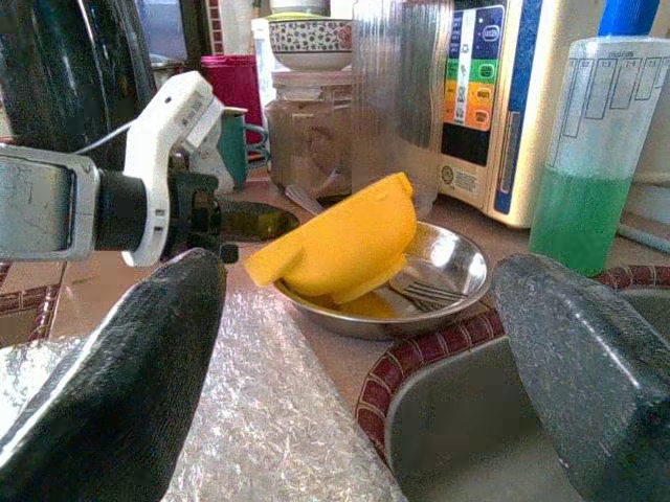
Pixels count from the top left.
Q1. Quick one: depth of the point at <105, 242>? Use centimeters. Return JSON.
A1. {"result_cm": 22.7}

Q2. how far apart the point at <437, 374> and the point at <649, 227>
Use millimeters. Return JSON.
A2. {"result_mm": 304}

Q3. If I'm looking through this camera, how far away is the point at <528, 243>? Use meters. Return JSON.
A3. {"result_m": 0.384}

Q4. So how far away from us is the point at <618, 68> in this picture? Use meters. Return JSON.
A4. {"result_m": 0.269}

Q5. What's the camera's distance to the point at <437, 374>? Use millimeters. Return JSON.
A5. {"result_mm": 269}

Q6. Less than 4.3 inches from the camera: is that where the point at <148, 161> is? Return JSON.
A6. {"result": false}

